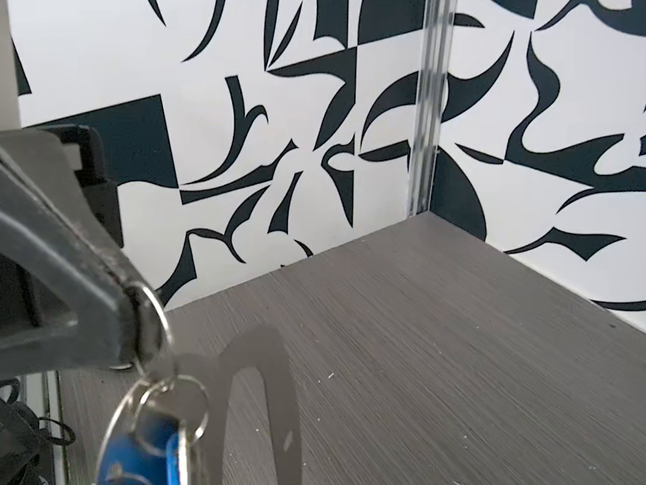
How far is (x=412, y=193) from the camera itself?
0.96 m

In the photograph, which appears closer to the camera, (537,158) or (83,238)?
(83,238)

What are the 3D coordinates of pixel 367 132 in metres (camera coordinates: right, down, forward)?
(0.069, -0.181, 0.852)

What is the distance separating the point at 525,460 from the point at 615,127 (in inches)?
16.17

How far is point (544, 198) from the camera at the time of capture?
0.75 meters

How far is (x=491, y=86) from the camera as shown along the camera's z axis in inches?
30.98

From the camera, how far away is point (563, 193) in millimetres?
729

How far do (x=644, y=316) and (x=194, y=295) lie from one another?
66.1 cm

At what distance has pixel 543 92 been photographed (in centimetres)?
72.2

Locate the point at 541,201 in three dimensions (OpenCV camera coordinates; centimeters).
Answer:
(32.0, -5.2, 76.1)

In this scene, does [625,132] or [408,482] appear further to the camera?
[625,132]

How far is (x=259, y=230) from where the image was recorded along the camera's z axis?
31.68 inches

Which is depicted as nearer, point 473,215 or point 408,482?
point 408,482

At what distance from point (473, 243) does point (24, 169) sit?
78.8 cm

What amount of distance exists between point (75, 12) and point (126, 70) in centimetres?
8.3

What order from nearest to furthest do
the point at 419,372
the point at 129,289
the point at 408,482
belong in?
the point at 129,289, the point at 408,482, the point at 419,372

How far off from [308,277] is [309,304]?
0.220 ft

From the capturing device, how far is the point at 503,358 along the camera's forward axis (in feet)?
1.96

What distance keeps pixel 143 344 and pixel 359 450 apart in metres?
0.44

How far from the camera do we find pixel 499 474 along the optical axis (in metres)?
0.47

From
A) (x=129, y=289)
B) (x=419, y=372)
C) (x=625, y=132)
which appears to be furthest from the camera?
(x=625, y=132)

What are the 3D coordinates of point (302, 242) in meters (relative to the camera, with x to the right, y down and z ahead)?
(-0.049, 0.003, 0.867)

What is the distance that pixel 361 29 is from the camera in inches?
29.97
